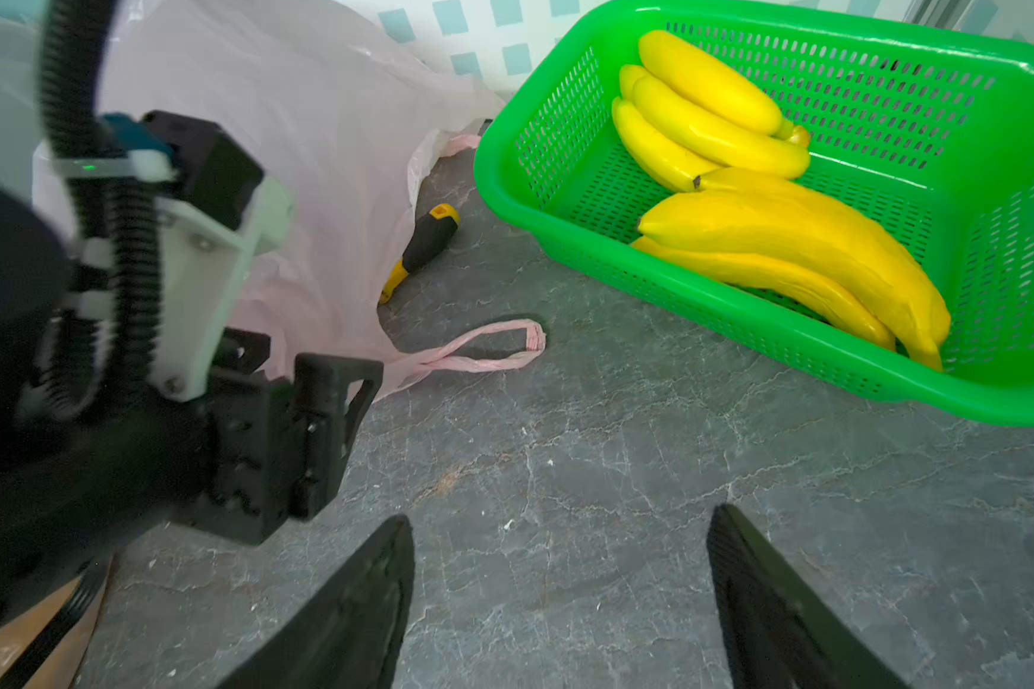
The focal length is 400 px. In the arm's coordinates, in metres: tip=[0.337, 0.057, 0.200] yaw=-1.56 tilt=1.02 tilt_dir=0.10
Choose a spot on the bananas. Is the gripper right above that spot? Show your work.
Bananas: pixel (791, 235)
Where the gripper would land: (602, 572)
Gap right in the picture ~ 0.133 m
Gap up in the picture ~ 0.169 m
Picture right, in the arm's axes = (cos(yaw), sin(yaw)) = (cos(-1.56), sin(-1.56)) = (0.011, -1.000)
Picture up, in the arm's axes = (-sin(yaw), cos(yaw)) = (1.000, 0.011)
Move = gap right * picture right + gap up * picture up = 0.133 * (0.011, -1.000) + 0.169 * (1.000, 0.011) = (0.170, -0.131) m
Target = tip + move = (0.337, 0.057) + (0.170, -0.131) = (0.507, -0.074) m
Length of the move = sqrt(0.170**2 + (-0.131)**2) = 0.215 m
Lined up (within 0.02 m)? 0.215 >= 0.02, so no
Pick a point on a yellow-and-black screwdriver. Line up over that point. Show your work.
Yellow-and-black screwdriver: pixel (427, 247)
Where the gripper would land: (602, 572)
Gap right in the picture ~ -0.149 m
Gap up in the picture ~ 0.246 m
Picture right, in the arm's axes = (cos(yaw), sin(yaw)) = (cos(-1.56), sin(-1.56)) = (0.011, -1.000)
Picture up, in the arm's axes = (-sin(yaw), cos(yaw)) = (1.000, 0.011)
Move = gap right * picture right + gap up * picture up = -0.149 * (0.011, -1.000) + 0.246 * (1.000, 0.011) = (0.244, 0.152) m
Target = tip + move = (0.337, 0.057) + (0.244, 0.152) = (0.581, 0.209) m
Length of the move = sqrt(0.244**2 + 0.152**2) = 0.287 m
Lined up before the move (within 0.02 m)? 0.287 >= 0.02, so no
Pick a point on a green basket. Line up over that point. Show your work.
Green basket: pixel (797, 31)
Where the gripper would land: (602, 572)
Gap right in the picture ~ 0.183 m
Gap up in the picture ~ 0.350 m
Picture right, in the arm's axes = (cos(yaw), sin(yaw)) = (cos(-1.56), sin(-1.56)) = (0.011, -1.000)
Picture up, in the arm's axes = (-sin(yaw), cos(yaw)) = (1.000, 0.011)
Move = gap right * picture right + gap up * picture up = 0.183 * (0.011, -1.000) + 0.350 * (1.000, 0.011) = (0.352, -0.179) m
Target = tip + move = (0.337, 0.057) + (0.352, -0.179) = (0.689, -0.122) m
Length of the move = sqrt(0.352**2 + (-0.179)**2) = 0.395 m
Lined up before the move (within 0.02 m)? 0.395 >= 0.02, so no
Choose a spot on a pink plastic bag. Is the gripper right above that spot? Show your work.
Pink plastic bag: pixel (316, 129)
Where the gripper would land: (602, 572)
Gap right in the picture ~ -0.157 m
Gap up in the picture ~ 0.218 m
Picture right, in the arm's axes = (cos(yaw), sin(yaw)) = (cos(-1.56), sin(-1.56)) = (0.011, -1.000)
Picture up, in the arm's axes = (-sin(yaw), cos(yaw)) = (1.000, 0.011)
Move = gap right * picture right + gap up * picture up = -0.157 * (0.011, -1.000) + 0.218 * (1.000, 0.011) = (0.216, 0.159) m
Target = tip + move = (0.337, 0.057) + (0.216, 0.159) = (0.553, 0.216) m
Length of the move = sqrt(0.216**2 + 0.159**2) = 0.268 m
Lined up (within 0.02 m)? 0.268 >= 0.02, so no
